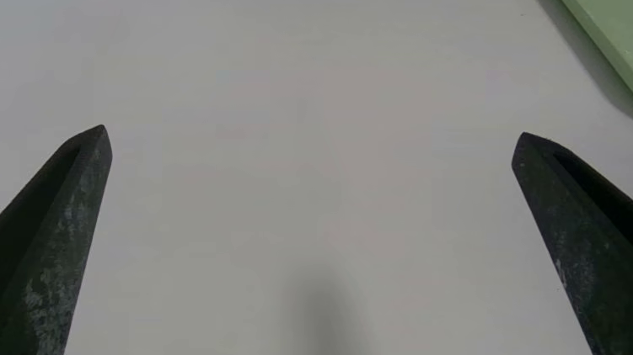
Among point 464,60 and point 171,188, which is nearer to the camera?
point 171,188

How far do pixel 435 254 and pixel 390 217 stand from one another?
0.024m

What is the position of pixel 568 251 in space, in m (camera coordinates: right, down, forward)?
(0.046, 0.014, 0.105)

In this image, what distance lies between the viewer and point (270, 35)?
315 mm

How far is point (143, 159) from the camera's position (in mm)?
244

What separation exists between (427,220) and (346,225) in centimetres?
3.3

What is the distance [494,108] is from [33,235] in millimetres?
236

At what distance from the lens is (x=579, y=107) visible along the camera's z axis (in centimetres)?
27.5

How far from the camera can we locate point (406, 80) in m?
0.288

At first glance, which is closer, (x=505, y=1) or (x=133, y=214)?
(x=133, y=214)

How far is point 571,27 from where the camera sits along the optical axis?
326 millimetres

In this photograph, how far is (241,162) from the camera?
244mm

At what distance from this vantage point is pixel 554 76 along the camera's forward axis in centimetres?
29.3

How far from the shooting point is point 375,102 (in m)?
0.275

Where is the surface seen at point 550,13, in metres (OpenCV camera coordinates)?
(0.140, -0.099, 0.336)

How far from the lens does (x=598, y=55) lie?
0.308 meters

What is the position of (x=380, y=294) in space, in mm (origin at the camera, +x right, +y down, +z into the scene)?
(23, 42, 201)

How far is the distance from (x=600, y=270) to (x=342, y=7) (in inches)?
10.72

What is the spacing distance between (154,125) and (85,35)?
3.93 inches

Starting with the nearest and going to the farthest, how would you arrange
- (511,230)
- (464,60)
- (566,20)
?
(511,230) < (464,60) < (566,20)

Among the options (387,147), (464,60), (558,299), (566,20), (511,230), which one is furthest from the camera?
(566,20)

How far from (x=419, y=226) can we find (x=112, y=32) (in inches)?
8.56

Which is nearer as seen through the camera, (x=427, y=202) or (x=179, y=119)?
(x=427, y=202)
